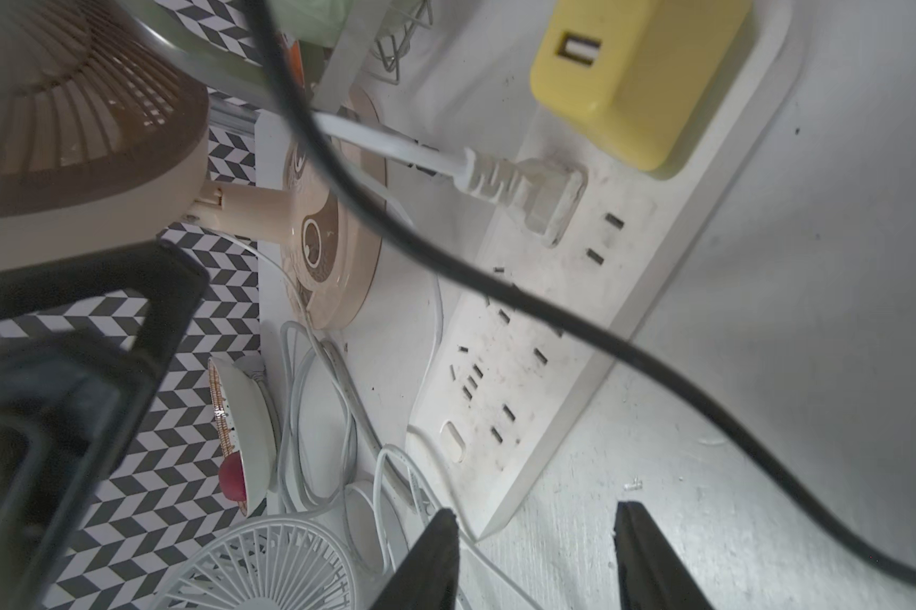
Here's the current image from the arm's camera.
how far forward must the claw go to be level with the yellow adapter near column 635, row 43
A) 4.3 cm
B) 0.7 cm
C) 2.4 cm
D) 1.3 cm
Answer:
C
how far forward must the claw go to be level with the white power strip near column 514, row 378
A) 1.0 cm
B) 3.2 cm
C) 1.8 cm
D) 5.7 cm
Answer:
D
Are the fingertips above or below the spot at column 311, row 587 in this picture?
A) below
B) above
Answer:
B
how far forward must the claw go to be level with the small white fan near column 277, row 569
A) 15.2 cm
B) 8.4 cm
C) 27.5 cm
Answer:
B
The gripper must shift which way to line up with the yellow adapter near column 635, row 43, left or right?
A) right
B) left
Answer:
A
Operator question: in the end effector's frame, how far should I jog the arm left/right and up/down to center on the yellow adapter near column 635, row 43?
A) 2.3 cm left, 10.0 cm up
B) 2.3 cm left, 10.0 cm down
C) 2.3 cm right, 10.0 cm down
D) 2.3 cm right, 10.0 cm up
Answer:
D
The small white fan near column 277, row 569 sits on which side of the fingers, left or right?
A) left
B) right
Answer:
A
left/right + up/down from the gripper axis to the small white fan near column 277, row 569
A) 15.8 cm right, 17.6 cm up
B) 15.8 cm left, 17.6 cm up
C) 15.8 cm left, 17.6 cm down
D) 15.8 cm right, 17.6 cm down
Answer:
C
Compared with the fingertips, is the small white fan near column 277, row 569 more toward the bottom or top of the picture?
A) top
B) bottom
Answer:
B
